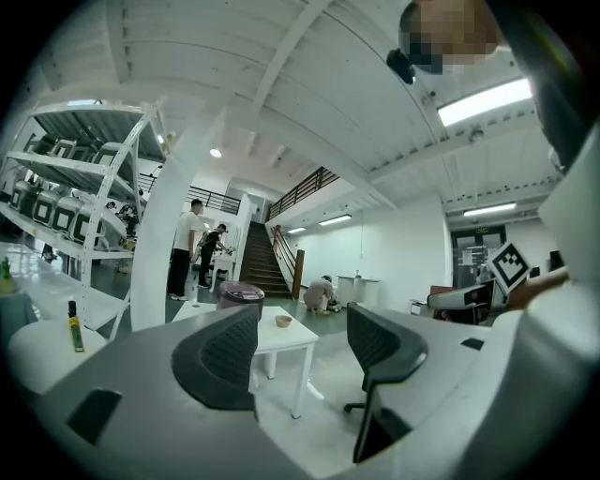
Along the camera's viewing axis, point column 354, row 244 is 12.5 feet out.
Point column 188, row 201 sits 18.1 feet from the camera.
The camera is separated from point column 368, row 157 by 6.3 feet.
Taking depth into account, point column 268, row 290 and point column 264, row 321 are 9.0 feet apart.
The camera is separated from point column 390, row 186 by 8.2 feet.
